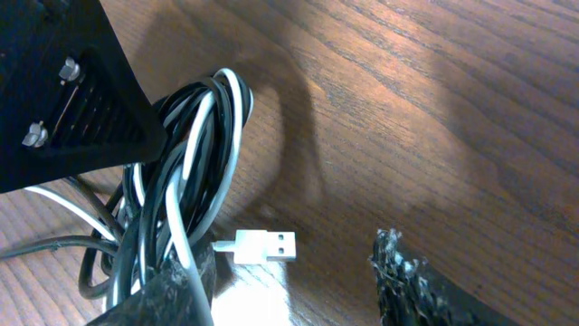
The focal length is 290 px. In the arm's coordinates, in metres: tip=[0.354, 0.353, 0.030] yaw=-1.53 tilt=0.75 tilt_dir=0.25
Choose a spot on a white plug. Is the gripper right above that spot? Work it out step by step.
White plug: pixel (264, 244)
Spot straight below the gripper: (302, 265)
Offset right in the image: about -0.015 m
Offset up in the image: about 0.009 m
Image right, in the arm's axes = (cos(yaw), sin(yaw)) = (cos(-1.53), sin(-1.53)) = (0.041, -0.999)
Image up, in the arm's axes = (-sin(yaw), cos(yaw)) = (0.999, 0.041)
Move = offset right * image right + offset up * image up = -0.015 * (0.041, -0.999) + 0.009 * (0.999, 0.041) = (0.008, 0.015) m
Target = tip + move = (0.354, 0.353) + (0.008, 0.015) = (0.362, 0.368) m
Length of the move = sqrt(0.008^2 + 0.015^2) = 0.017 m
Lined up (within 0.02 m)? 0.017 < 0.02, so yes
